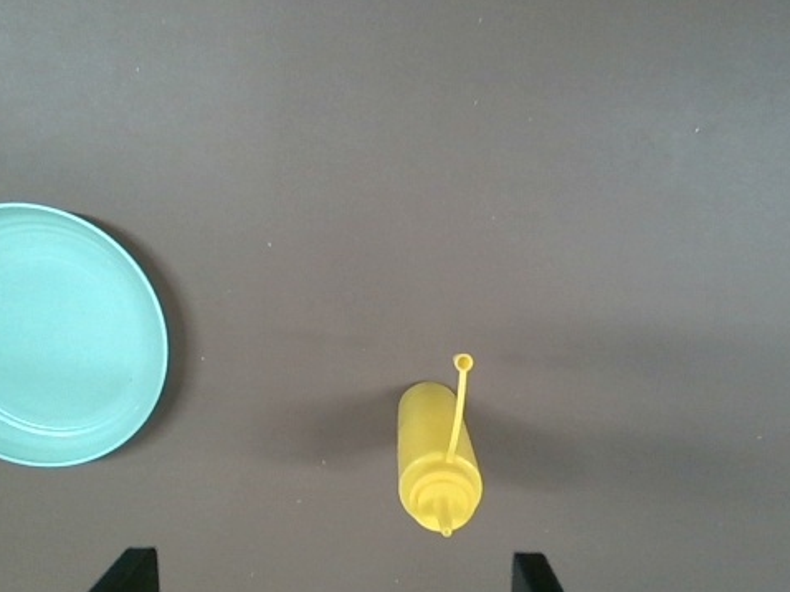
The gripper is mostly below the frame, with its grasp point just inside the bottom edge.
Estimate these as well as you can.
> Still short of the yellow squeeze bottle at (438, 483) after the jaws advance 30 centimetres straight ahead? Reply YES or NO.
NO
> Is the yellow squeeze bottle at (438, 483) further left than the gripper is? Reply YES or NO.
NO
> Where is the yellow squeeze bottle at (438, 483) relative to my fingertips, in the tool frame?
4.4 centimetres right, 4.4 centimetres down and 18.8 centimetres forward
